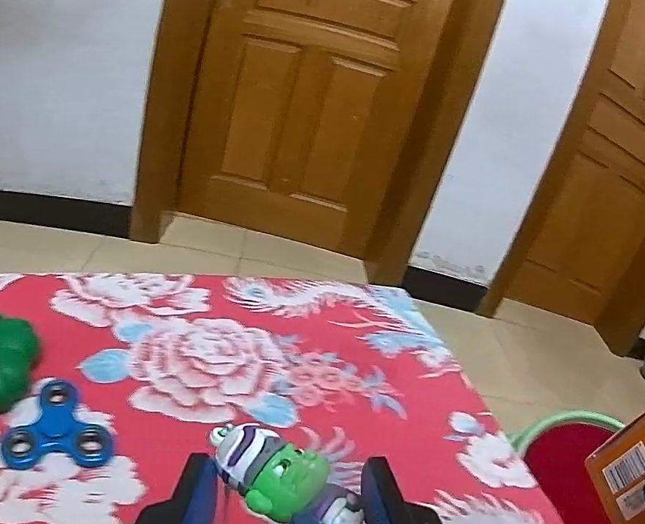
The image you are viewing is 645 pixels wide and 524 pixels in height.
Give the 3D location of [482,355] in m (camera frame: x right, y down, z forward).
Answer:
(0.566, 0.309, 1.495)

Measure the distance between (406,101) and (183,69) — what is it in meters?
0.770

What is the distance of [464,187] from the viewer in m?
1.489

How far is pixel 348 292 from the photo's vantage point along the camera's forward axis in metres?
0.461

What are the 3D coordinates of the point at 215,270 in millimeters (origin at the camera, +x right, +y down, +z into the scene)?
(-355, 24, 1480)

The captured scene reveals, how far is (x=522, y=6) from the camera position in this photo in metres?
1.179

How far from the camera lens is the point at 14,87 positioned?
1193 mm

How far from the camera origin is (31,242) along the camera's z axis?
135.0 cm

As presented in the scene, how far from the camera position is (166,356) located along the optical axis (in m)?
0.312

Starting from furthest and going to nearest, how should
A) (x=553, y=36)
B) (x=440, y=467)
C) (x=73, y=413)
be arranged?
(x=553, y=36) → (x=440, y=467) → (x=73, y=413)

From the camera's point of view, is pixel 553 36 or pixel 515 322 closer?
pixel 553 36

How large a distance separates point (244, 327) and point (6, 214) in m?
1.540

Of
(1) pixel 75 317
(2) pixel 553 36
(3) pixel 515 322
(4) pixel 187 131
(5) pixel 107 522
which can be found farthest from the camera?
(3) pixel 515 322

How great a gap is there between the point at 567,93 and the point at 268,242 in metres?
1.241

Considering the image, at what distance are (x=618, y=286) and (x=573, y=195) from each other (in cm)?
61.9

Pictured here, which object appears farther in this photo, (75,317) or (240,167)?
(240,167)

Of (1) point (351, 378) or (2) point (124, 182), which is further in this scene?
(2) point (124, 182)

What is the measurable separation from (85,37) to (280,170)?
2.836 feet

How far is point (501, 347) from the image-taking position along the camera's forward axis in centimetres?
157.6

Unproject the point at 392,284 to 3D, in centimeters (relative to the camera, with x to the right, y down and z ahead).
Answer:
(25.8, 7.8, 166.2)

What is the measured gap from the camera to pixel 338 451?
0.277 meters

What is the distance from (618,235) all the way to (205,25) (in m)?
1.945

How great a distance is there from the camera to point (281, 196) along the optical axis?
1.735 metres
